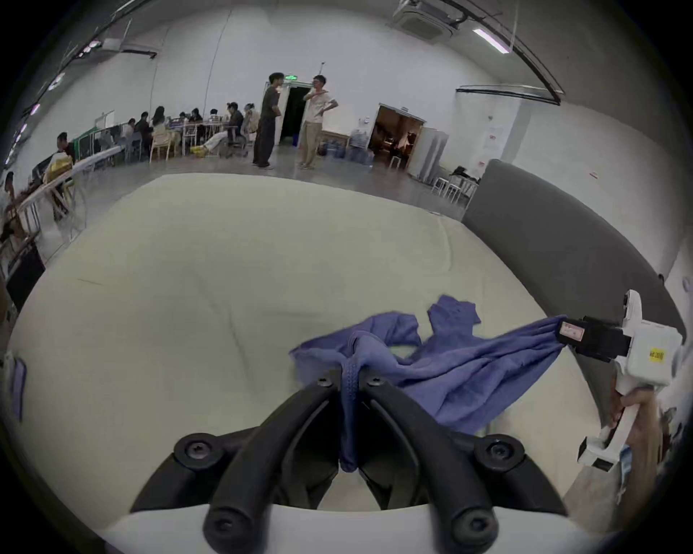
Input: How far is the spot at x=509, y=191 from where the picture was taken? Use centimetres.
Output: about 84.1 centimetres
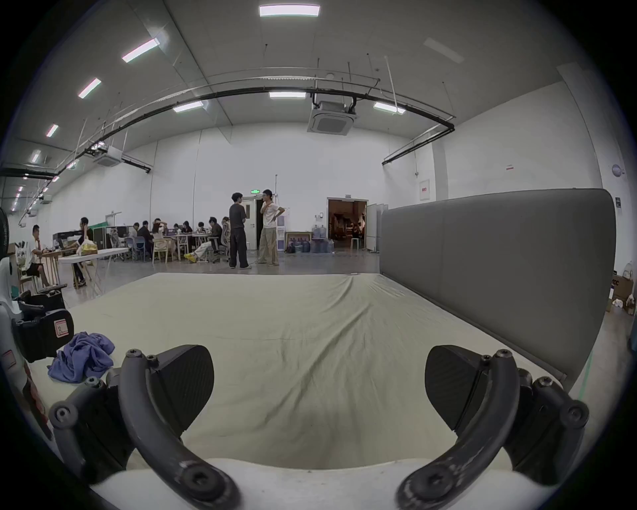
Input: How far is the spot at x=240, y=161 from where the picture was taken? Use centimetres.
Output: about 645.8 centimetres
